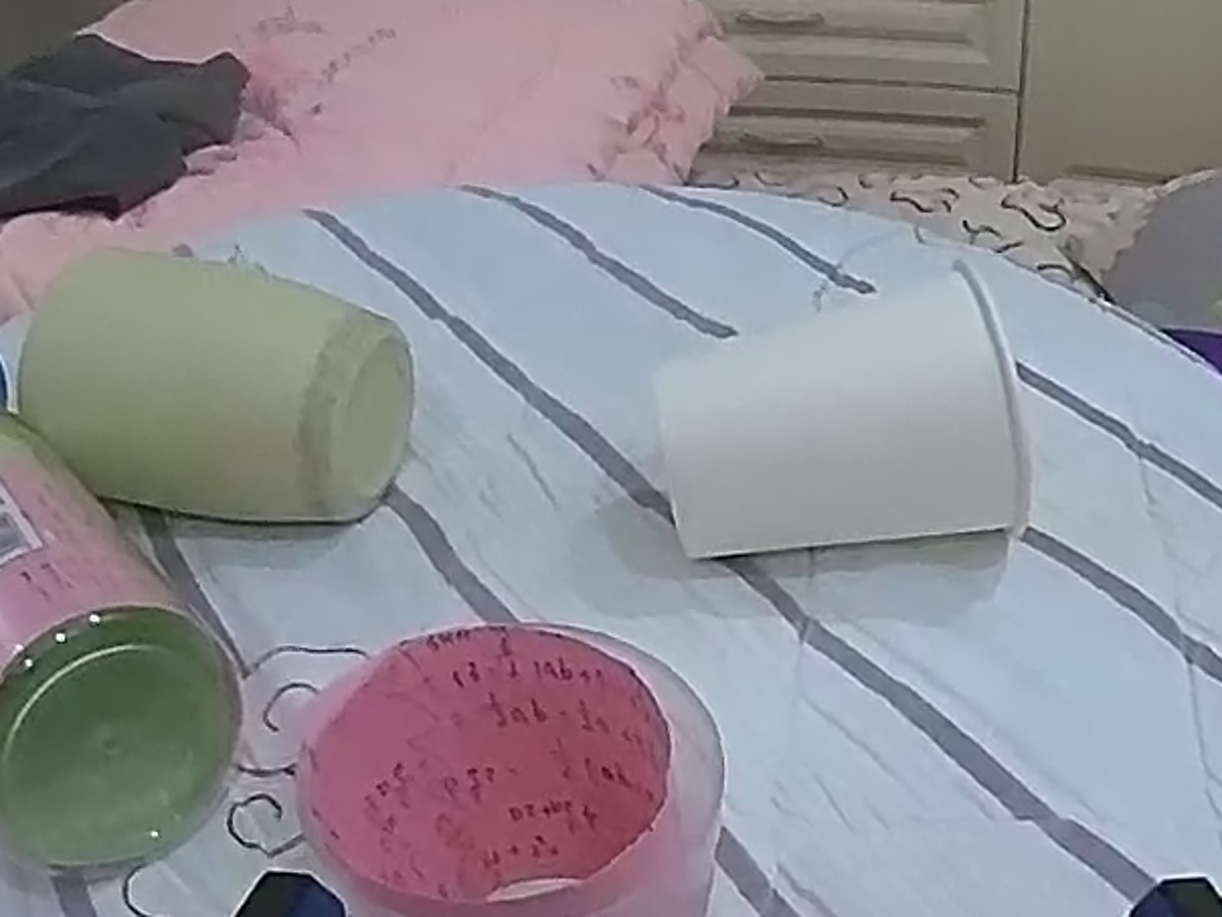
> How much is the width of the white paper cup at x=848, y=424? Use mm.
Around 59 millimetres
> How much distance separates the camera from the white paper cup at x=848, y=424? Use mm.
Around 297 millimetres
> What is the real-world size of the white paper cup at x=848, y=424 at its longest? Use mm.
Around 87 millimetres
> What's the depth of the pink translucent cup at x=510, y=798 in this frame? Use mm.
Around 225 millimetres
